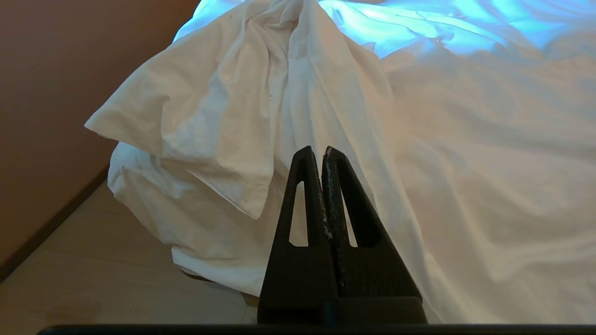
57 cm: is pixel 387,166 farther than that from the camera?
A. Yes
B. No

B. No

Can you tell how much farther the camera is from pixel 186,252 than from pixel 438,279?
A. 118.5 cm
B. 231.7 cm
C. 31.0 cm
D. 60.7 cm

C. 31.0 cm

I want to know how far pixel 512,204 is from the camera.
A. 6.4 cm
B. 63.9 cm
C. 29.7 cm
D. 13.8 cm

C. 29.7 cm

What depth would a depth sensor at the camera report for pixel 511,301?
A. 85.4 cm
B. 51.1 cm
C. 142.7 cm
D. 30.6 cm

D. 30.6 cm

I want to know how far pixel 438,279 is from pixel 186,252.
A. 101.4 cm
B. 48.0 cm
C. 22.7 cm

B. 48.0 cm

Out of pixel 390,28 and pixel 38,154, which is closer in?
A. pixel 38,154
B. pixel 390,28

B. pixel 390,28

